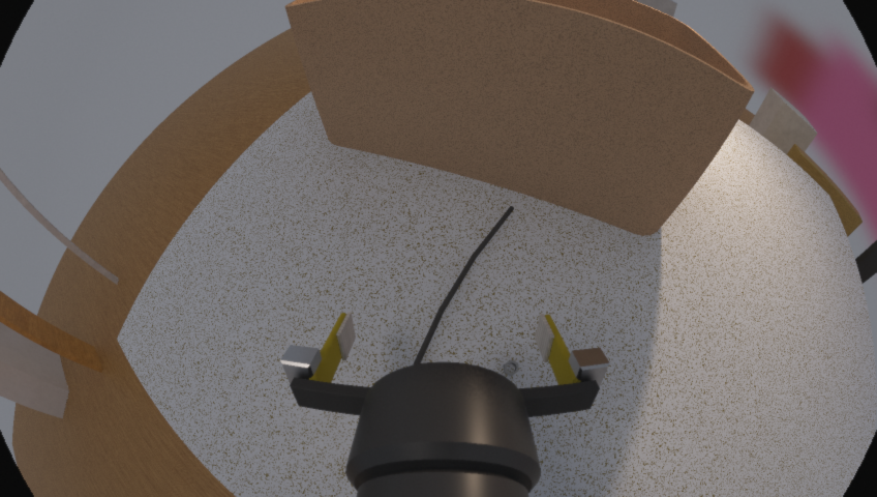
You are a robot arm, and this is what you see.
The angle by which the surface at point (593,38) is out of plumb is 0°.
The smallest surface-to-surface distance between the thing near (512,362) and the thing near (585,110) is 15.0 cm.
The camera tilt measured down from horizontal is 59°.
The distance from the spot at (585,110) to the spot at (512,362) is 18.1 cm.
